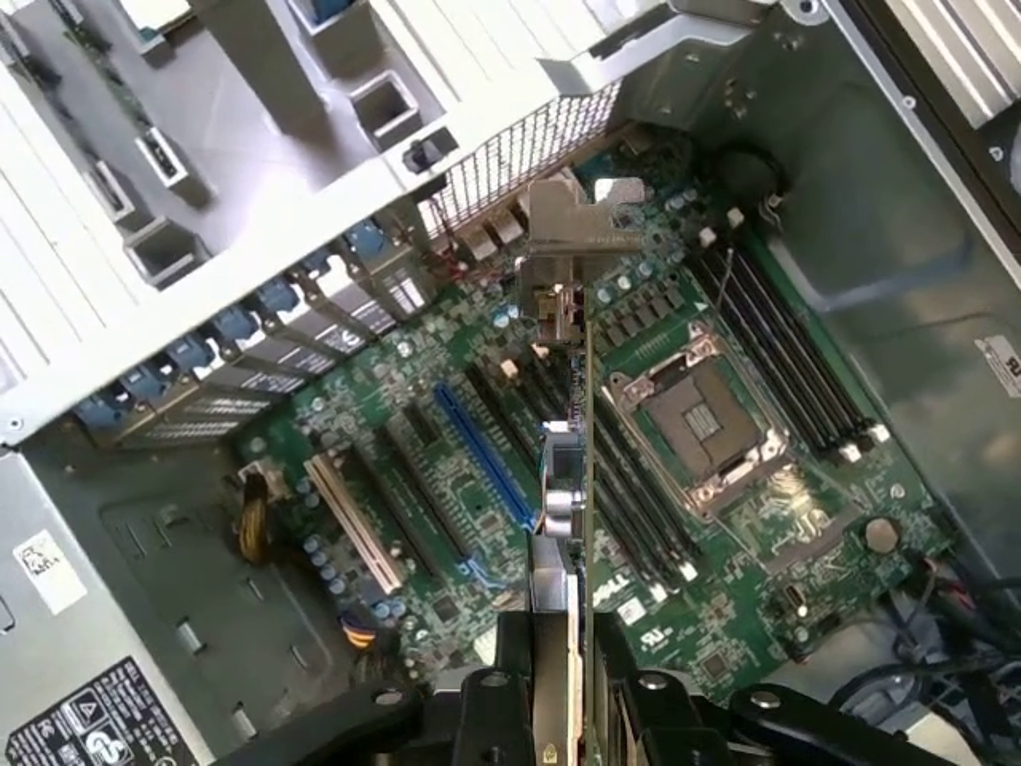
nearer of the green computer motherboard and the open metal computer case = open metal computer case
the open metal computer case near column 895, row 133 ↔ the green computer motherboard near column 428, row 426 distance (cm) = 25.4
